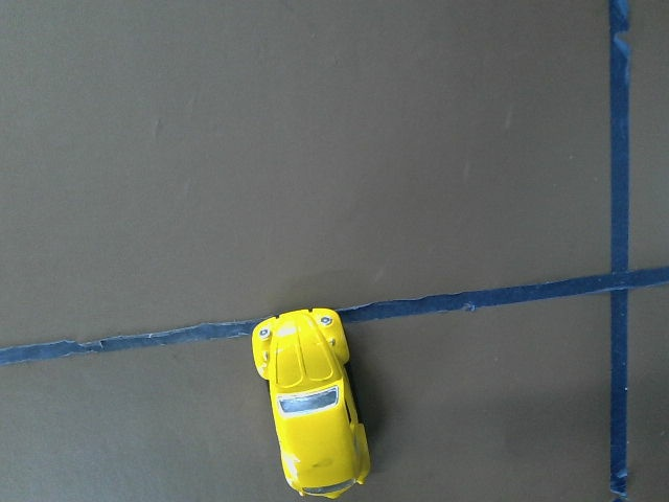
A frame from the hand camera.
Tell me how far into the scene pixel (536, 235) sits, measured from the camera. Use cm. Roughly 25.6 cm.
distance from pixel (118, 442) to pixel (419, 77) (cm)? Roughly 25.1 cm.
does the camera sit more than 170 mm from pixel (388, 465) Yes.
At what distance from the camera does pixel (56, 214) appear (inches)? Roughly 9.5 in.
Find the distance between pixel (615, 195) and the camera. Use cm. Roughly 25.4 cm.
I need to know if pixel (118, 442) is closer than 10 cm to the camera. No.
